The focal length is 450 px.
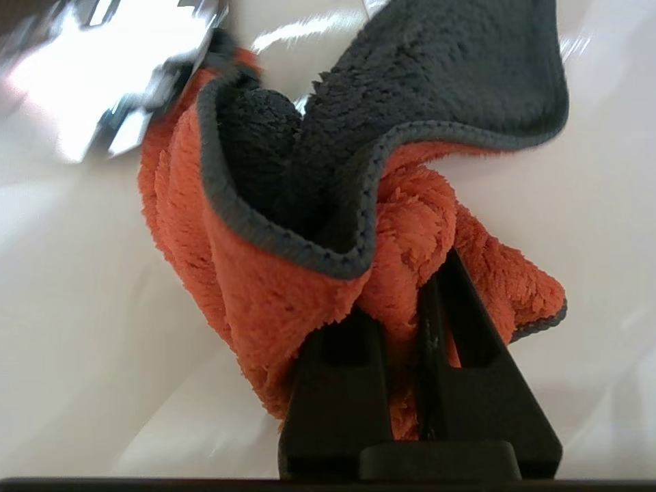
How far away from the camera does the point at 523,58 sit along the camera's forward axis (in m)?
0.130

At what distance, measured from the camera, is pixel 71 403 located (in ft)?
0.479

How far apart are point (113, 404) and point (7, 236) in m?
0.064

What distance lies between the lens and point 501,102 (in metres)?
0.126

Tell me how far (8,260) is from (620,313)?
200 mm

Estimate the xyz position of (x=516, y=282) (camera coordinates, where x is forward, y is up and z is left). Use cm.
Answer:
(11.8, -1.0, -5.1)

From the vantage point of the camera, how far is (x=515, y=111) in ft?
0.422

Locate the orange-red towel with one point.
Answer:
[265, 273]

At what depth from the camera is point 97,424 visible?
0.147 meters

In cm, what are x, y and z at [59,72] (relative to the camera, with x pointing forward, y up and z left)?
(13.5, 5.1, 7.9)

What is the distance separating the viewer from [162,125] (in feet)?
0.434

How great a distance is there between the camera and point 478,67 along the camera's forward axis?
12.4cm

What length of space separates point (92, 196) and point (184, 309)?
0.046 m

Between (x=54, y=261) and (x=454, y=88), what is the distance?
134 millimetres

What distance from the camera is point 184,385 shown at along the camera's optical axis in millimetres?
141
